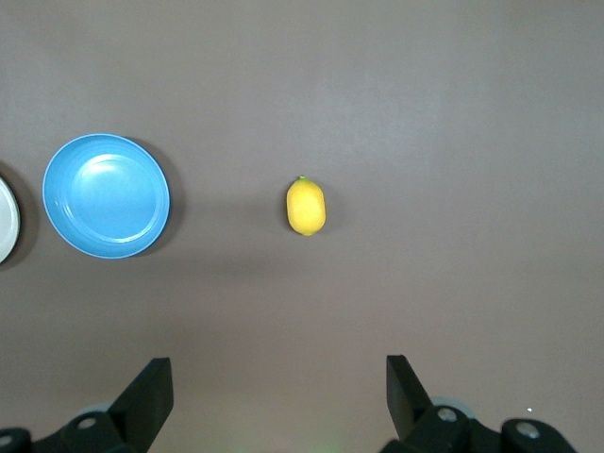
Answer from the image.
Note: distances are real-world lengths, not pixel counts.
<question>I want to know how far the spot at x=100, y=275 is from the spot at x=137, y=262. Tell me briefly.</question>
<answer>~6.9cm</answer>
<question>Looking at this photo, what's the depth of the spot at x=20, y=294? Tell me briefly.</question>
<answer>The spot at x=20, y=294 sits about 62.5cm away.</answer>
<question>How far from the camera would you say the spot at x=9, y=332 is? Tell me briefly.</question>
<answer>Maybe 63.7cm.</answer>
<question>Not the pixel distance, the real one: how far is the spot at x=362, y=147 from the spot at x=163, y=70? Tell me briefly.</question>
<answer>That's roughly 33.2cm.</answer>
<question>Quick check: how far is the spot at x=9, y=332 from the spot at x=472, y=161? Tell me briefly.</question>
<answer>Best guess: 84.3cm.</answer>
<question>How far from the camera would you say the spot at x=362, y=147 is? Tell me briefly.</question>
<answer>That's 58.3cm.</answer>
<question>depth from camera for the spot at x=472, y=161
Tell me briefly.</question>
<answer>About 58.8cm.</answer>
